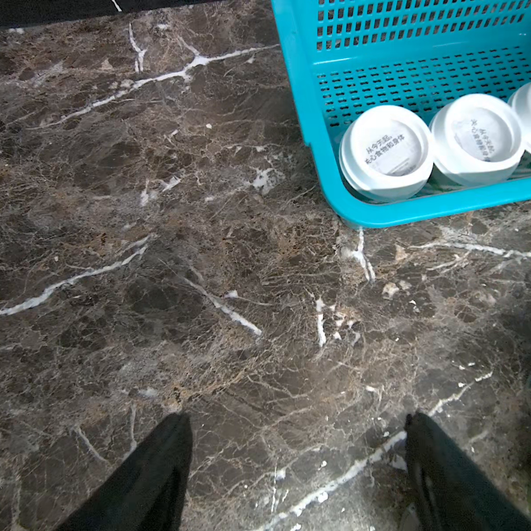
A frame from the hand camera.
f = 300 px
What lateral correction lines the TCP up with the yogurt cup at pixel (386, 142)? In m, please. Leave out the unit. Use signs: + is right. 0.068
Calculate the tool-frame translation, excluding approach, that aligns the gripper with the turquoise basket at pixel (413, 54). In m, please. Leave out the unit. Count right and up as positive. [0.136, 0.130]
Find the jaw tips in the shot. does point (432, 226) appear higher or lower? higher
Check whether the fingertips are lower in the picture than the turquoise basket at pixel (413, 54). yes
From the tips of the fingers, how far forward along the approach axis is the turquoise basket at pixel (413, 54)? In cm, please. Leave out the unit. 35.0
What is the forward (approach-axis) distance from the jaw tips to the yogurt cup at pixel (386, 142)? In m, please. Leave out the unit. 0.180
